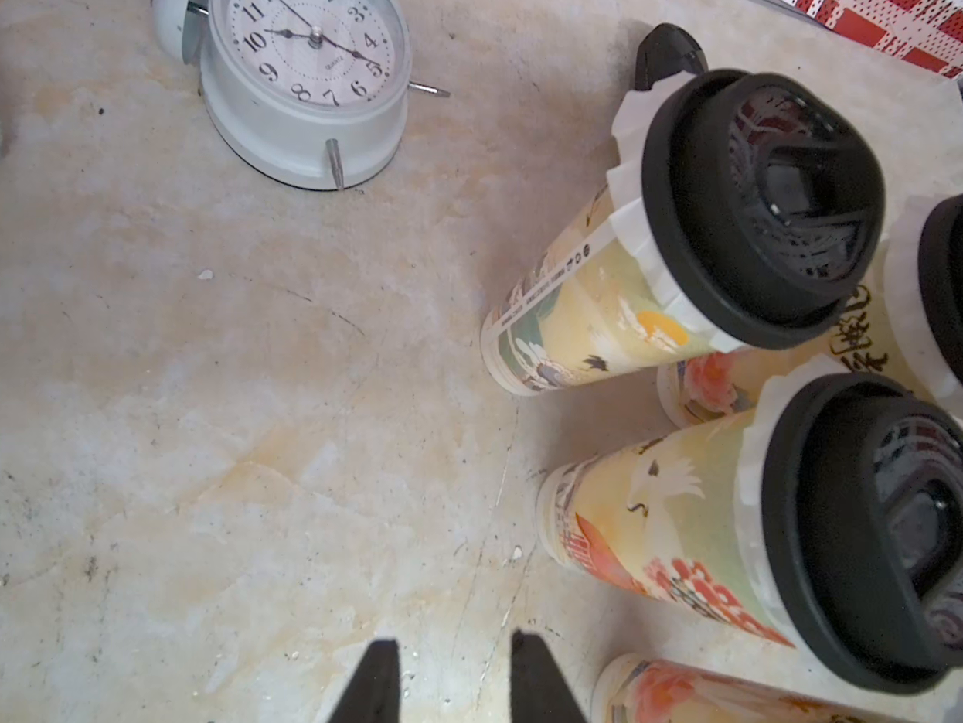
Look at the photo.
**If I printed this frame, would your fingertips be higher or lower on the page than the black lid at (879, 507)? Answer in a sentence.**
The fingertips are lower in the frame.

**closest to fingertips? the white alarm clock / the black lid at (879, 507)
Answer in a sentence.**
The black lid, it's closer.

